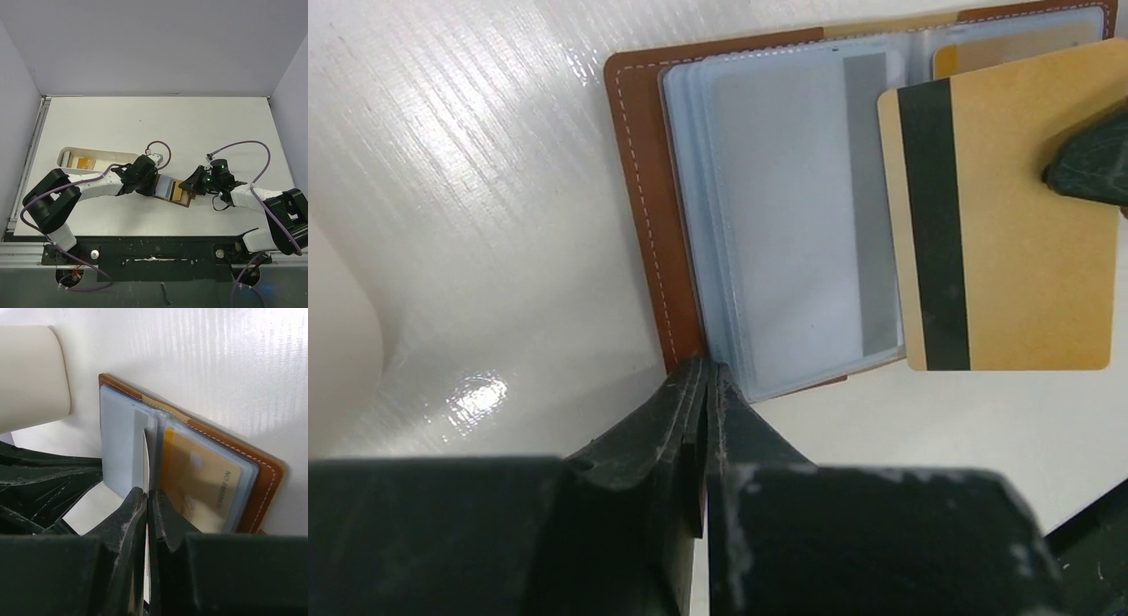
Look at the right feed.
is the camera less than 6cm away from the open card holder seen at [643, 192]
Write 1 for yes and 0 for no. 0
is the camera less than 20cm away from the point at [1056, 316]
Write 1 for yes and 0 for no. 1
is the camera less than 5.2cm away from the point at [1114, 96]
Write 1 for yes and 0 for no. 0
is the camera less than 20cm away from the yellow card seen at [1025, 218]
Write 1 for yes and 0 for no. 1
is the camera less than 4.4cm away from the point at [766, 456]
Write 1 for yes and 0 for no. 0
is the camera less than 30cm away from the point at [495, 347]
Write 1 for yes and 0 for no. 1
